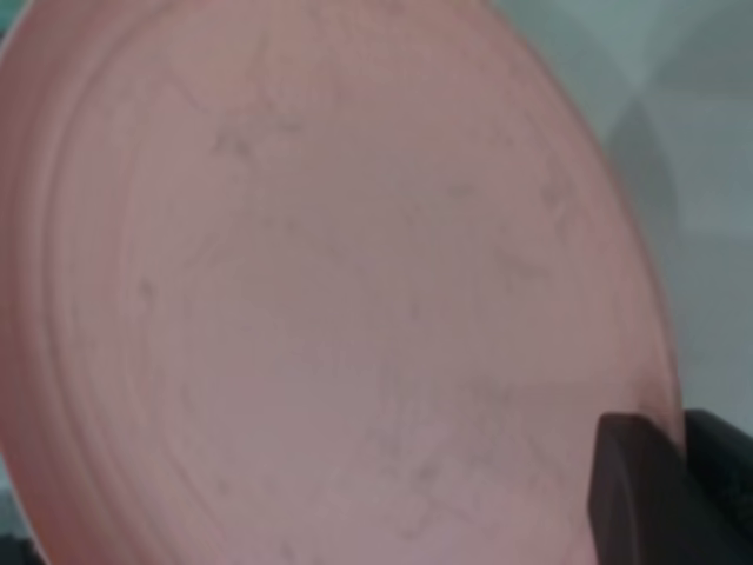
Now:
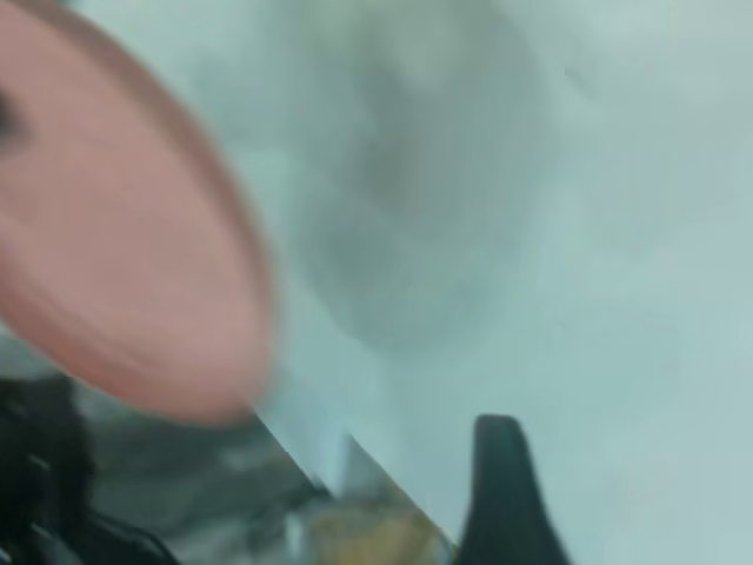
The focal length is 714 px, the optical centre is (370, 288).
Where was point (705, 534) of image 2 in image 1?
out of view
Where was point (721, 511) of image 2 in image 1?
out of view
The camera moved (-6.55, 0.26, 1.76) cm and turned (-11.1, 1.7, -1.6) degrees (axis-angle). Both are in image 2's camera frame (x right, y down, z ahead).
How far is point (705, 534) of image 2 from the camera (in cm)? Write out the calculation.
Match in image 1: out of view, so can't triangulate
Depth ≈ 24.8 cm
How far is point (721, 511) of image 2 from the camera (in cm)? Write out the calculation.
Match in image 1: out of view, so can't triangulate
Depth ≈ 24.2 cm
